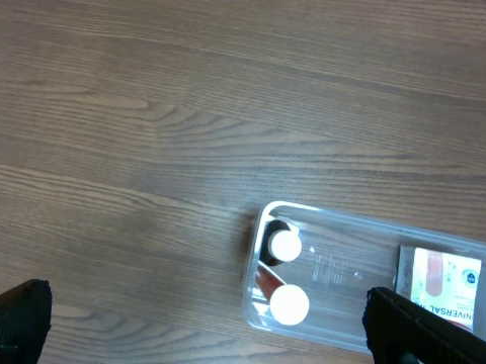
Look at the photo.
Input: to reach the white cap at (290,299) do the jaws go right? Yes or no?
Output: yes
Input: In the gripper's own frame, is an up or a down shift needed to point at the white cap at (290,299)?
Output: down
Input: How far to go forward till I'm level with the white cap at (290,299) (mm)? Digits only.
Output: 142
